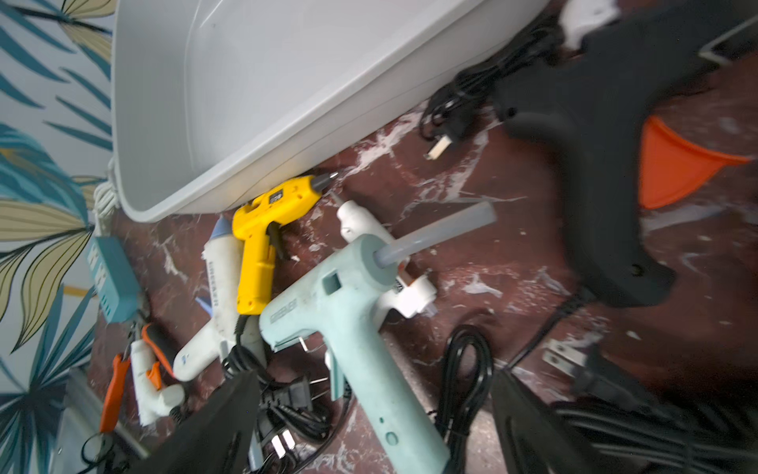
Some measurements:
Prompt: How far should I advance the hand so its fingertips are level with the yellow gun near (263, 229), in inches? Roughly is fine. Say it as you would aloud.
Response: Seven inches

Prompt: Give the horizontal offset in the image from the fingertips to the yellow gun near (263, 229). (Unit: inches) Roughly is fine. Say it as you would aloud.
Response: Left by four inches

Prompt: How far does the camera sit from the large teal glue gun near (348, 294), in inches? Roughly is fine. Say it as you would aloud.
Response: Seven inches

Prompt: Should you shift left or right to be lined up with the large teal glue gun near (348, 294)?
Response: Left

